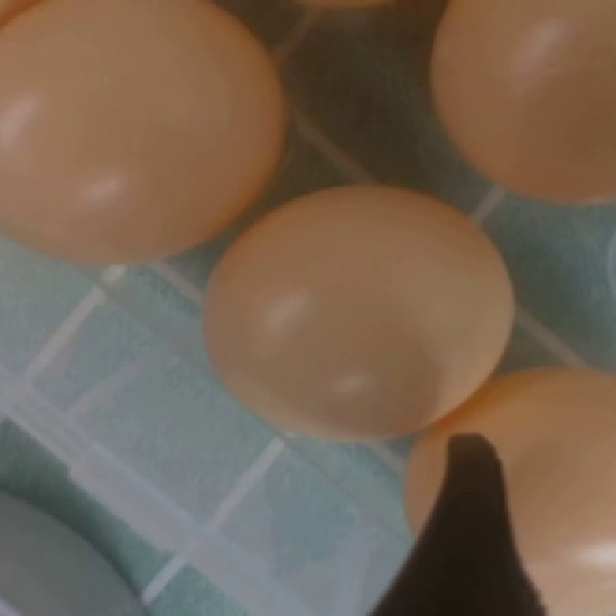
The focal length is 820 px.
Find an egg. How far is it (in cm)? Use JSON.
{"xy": [361, 306], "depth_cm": 12.0}
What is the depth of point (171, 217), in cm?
12.5
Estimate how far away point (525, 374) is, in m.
0.138
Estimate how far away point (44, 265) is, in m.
0.160
